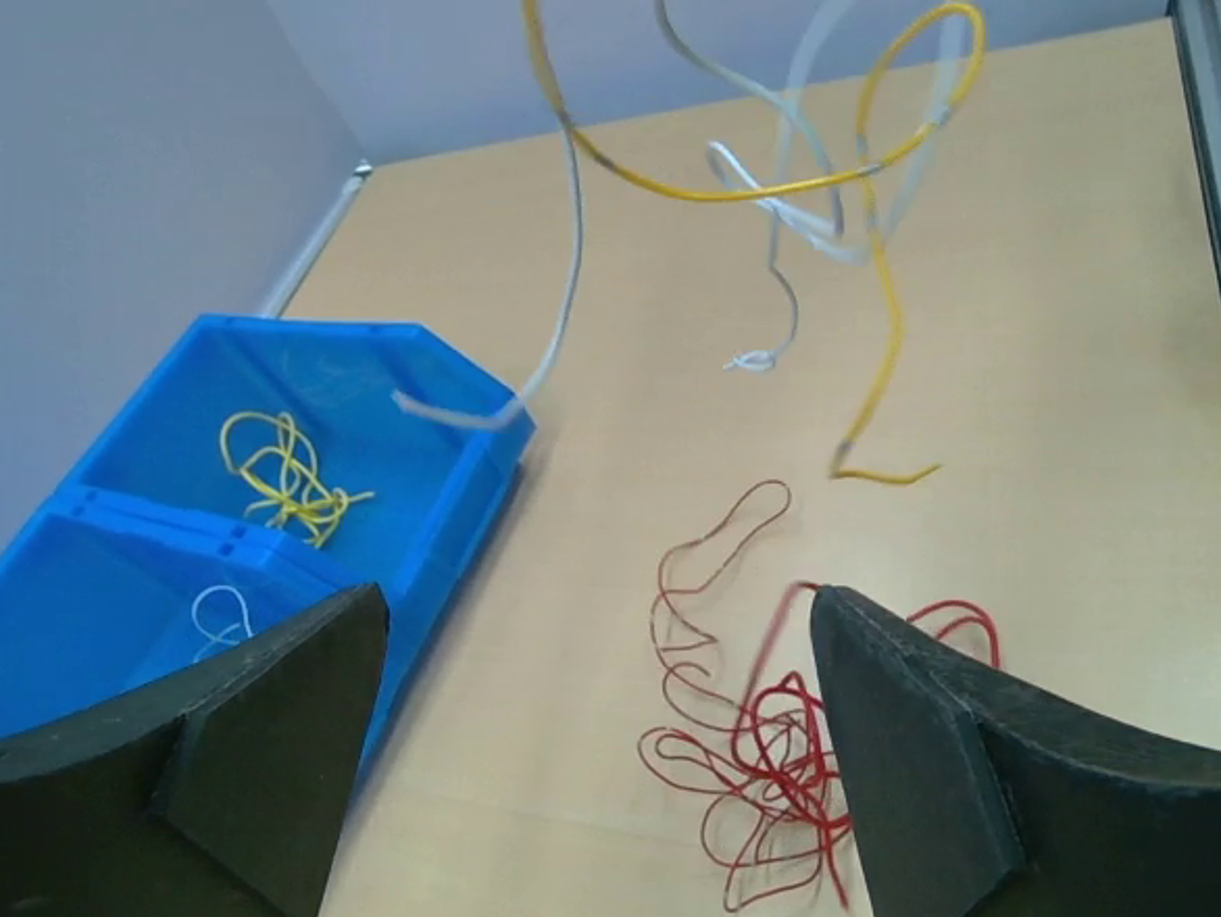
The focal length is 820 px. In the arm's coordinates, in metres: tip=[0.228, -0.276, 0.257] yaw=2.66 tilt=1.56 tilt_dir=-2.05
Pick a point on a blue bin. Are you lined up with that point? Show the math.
Blue bin: at (446, 522)
Where the gripper would land, going straight down: (826, 902)
Error right in the picture ≈ -0.166 m
Error up in the picture ≈ 0.195 m
Picture right, in the arm's axes = (cos(yaw), sin(yaw)) = (cos(2.66), sin(2.66)) = (-0.886, 0.463)
Picture up, in the arm's axes = (-sin(yaw), cos(yaw)) = (-0.463, -0.886)
Move = error right · picture right + error up · picture up = -0.166 · (-0.886, 0.463) + 0.195 · (-0.463, -0.886) = (0.057, -0.250) m
Goal = tip + move = (0.228, -0.276) + (0.057, -0.250) = (0.285, -0.526) m
Length of the move = √(0.057² + (-0.250)²) = 0.256 m
Lined up (within 0.02 m)? 0.256 ≥ 0.02, so no
